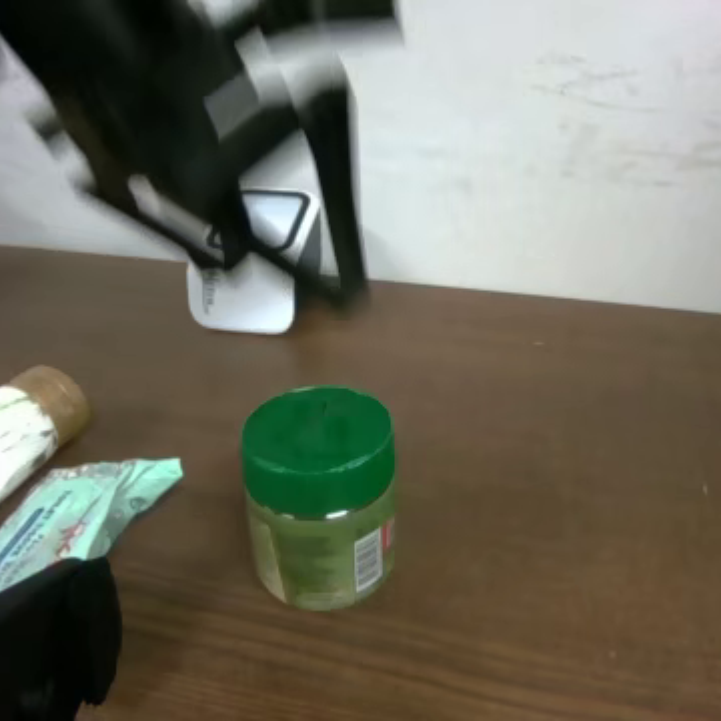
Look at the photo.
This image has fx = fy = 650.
- true width of the jar: 2.4 inches
- longest side of the jar: 4.0 inches
- the jar distance to camera: 10.8 inches
